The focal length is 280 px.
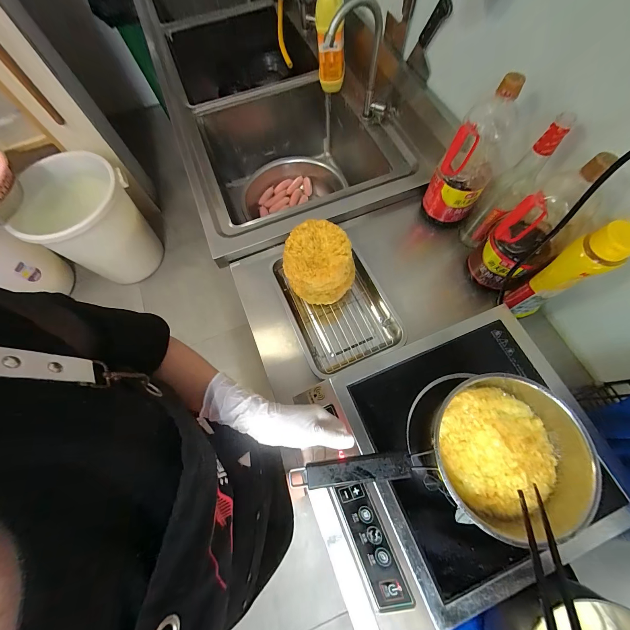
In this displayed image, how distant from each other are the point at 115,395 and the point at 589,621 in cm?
70.3

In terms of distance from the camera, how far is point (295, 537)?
1125 mm

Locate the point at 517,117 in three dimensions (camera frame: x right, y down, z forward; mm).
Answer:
(374, -365, 521)

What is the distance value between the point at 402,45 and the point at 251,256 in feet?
2.35

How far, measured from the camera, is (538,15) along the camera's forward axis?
19.82 inches

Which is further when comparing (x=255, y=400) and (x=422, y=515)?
(x=422, y=515)

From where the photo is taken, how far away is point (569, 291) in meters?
0.54

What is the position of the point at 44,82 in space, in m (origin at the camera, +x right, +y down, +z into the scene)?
(-1.009, -0.868, 1.052)

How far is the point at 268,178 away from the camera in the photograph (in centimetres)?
107.5

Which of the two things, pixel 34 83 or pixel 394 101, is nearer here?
pixel 394 101

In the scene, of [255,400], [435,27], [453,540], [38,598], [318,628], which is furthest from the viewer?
[318,628]

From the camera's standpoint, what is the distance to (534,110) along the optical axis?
510 mm

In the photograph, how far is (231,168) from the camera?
1082 mm

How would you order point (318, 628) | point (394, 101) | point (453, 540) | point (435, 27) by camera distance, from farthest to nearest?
point (318, 628), point (394, 101), point (435, 27), point (453, 540)

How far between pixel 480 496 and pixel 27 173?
6.146 ft

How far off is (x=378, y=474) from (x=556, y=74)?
680mm

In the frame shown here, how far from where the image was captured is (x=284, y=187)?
106.6 centimetres

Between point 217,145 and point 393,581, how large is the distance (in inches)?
48.83

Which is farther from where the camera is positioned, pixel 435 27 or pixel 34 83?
pixel 34 83

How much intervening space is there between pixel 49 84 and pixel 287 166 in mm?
952

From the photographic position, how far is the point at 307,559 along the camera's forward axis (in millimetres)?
1095

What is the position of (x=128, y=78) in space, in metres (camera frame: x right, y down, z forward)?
(-1.087, -1.374, 1.640)

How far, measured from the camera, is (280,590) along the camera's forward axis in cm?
106.7
